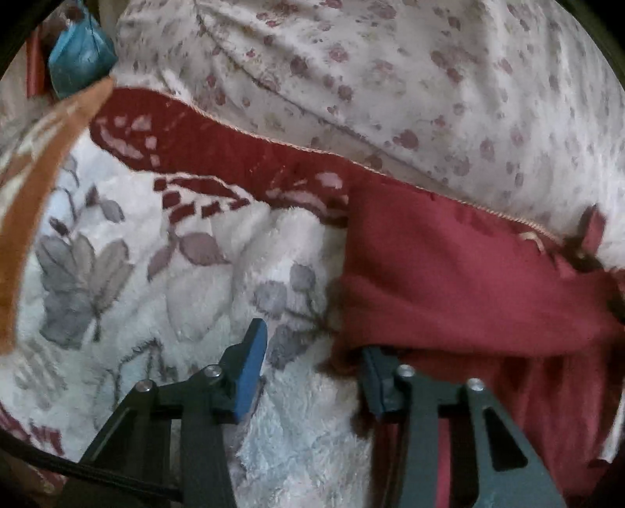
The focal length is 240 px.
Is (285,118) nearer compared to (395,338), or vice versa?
(395,338)

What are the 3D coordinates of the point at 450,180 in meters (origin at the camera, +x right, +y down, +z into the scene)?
(0.185, -0.107, 0.261)

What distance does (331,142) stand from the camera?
278 mm

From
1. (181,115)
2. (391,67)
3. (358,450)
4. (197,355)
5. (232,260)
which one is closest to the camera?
(358,450)

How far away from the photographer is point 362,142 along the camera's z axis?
0.878 ft

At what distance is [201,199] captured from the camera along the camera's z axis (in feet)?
0.74

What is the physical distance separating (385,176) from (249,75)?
0.750 ft

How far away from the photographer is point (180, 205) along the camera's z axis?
0.22m

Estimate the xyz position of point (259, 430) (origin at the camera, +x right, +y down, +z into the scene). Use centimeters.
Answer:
(-2.6, 8.7, 10.0)

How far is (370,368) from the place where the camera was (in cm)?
8.4

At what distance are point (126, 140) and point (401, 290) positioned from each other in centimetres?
30.6

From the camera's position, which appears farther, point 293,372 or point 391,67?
point 391,67

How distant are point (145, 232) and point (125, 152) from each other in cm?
10.1

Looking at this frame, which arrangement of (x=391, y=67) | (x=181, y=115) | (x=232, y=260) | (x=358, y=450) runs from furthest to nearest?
1. (x=181, y=115)
2. (x=391, y=67)
3. (x=232, y=260)
4. (x=358, y=450)

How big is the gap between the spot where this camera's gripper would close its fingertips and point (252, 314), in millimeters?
32

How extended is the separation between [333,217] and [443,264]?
103 mm

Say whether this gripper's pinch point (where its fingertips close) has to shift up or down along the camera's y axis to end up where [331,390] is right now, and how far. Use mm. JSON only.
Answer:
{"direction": "down", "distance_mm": 34}

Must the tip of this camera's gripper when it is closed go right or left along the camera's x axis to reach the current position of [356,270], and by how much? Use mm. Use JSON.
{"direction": "right", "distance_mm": 28}

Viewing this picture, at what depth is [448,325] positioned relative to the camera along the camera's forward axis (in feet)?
0.33

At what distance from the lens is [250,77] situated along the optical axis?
0.24 metres

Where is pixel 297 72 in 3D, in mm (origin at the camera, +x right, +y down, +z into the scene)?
(-14, -239, 234)

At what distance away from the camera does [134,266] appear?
171 mm

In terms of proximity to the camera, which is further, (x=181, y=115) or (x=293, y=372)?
(x=181, y=115)

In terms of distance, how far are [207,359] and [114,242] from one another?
0.17 meters

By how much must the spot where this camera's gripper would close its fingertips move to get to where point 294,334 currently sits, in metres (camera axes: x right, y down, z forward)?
(-0.008, 0.007, 0.005)

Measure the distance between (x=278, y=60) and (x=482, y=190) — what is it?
322mm

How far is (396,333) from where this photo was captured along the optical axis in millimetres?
101
